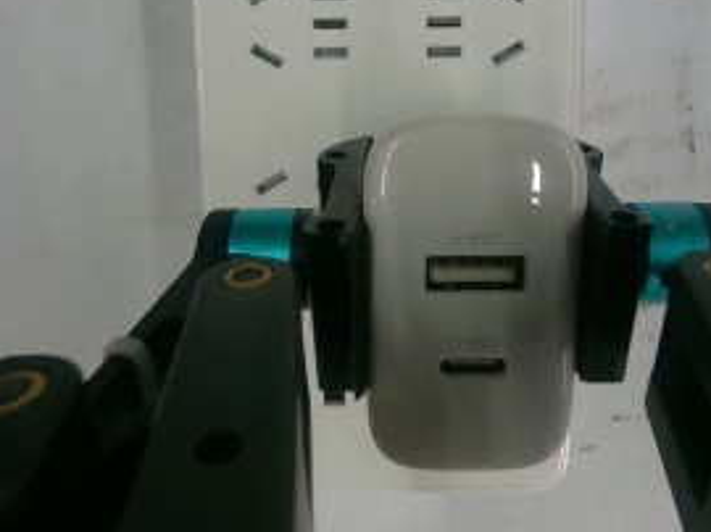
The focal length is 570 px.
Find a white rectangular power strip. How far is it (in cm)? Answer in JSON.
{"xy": [391, 9], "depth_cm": 12.6}
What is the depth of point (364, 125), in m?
0.129
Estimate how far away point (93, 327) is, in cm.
16.7
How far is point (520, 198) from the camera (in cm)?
9.0
